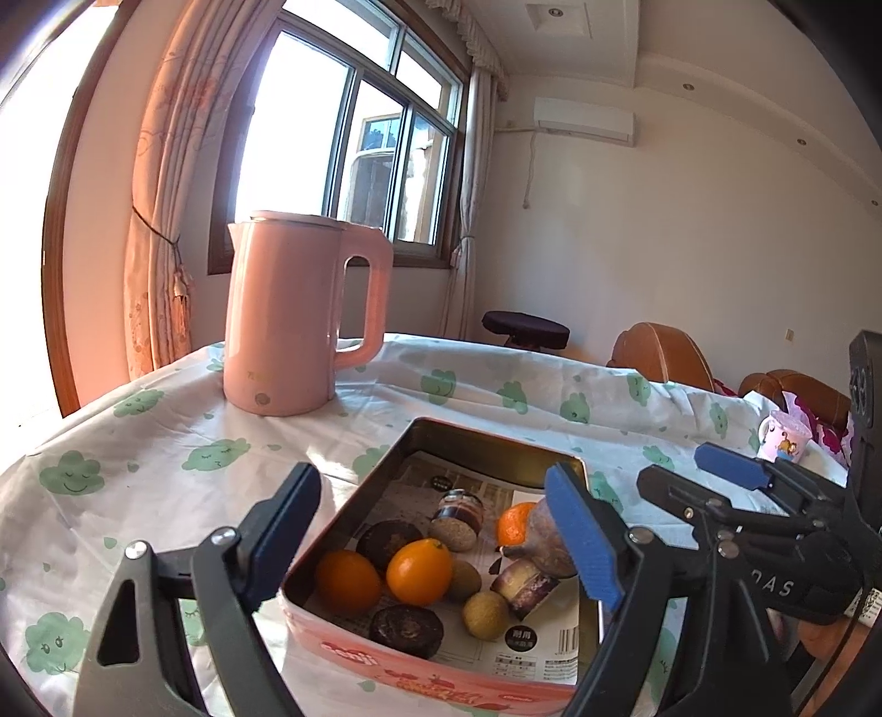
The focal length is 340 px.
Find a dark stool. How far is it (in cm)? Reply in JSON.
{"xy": [526, 327], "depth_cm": 202.9}
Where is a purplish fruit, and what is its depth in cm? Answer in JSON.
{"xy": [543, 532], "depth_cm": 15.1}
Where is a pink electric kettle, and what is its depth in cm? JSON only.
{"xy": [287, 314], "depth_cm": 31.5}
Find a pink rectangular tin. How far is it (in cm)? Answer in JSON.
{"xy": [353, 656], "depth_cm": 10.7}
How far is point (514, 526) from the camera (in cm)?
19.4
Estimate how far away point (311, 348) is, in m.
0.344
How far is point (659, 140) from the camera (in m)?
1.643
